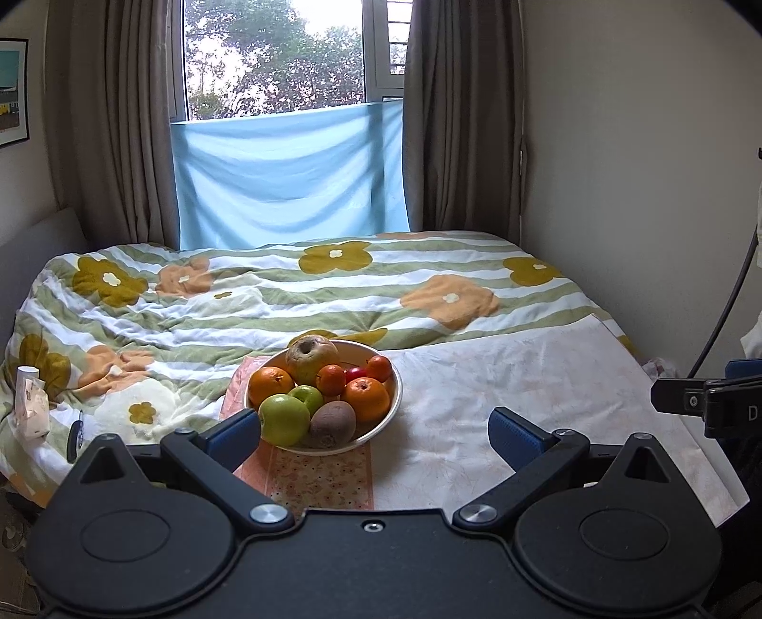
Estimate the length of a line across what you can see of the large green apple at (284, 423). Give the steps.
Actual size ~ 5.4 cm
Endpoints: (281, 394), (288, 446)
Size in the image = sqrt((288 - 281)**2 + (446 - 394)**2) = 52 px
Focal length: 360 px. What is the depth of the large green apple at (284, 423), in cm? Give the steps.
Depth = focal length * actual size / size in the image = 360 * 5.4 / 52 = 37.4 cm
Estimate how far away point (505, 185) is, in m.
1.507
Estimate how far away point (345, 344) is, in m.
0.509
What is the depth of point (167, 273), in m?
1.212
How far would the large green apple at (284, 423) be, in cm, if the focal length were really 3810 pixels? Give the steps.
Depth = focal length * actual size / size in the image = 3810 * 5.4 / 52 = 395.7 cm
